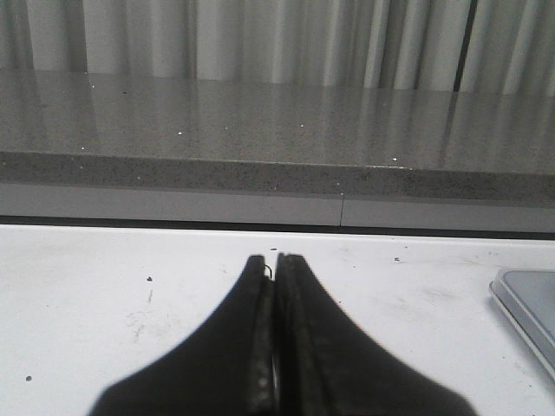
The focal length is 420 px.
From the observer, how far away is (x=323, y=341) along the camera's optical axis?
0.07 metres

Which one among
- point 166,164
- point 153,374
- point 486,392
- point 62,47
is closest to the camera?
point 153,374

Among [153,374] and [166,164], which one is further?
[166,164]

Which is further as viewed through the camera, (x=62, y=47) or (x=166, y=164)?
(x=62, y=47)

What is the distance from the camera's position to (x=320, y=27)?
1.07 m

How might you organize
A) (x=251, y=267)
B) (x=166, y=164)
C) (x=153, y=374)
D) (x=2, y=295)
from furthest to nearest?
(x=166, y=164) → (x=2, y=295) → (x=251, y=267) → (x=153, y=374)

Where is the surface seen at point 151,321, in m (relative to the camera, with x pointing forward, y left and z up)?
(0.383, 0.114, -0.119)

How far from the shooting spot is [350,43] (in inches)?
43.32

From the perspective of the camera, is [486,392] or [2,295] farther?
[2,295]

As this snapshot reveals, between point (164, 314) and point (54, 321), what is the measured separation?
93mm

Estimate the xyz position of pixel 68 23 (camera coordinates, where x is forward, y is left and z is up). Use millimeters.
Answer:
(1035, 507, 398)

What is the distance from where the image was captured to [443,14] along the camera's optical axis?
1063 mm

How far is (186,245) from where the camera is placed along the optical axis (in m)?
0.51

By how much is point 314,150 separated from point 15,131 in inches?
15.86

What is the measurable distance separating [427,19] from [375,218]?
0.75m

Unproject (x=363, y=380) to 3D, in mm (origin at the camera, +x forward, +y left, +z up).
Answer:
(62, -12, -28)

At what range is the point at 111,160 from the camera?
0.51m

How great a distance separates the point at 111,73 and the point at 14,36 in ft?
0.81

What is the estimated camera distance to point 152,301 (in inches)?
16.17

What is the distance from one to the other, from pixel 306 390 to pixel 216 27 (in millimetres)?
1066

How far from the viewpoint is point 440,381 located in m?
0.34

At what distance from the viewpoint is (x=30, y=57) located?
1.05m

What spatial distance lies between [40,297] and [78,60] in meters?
0.83
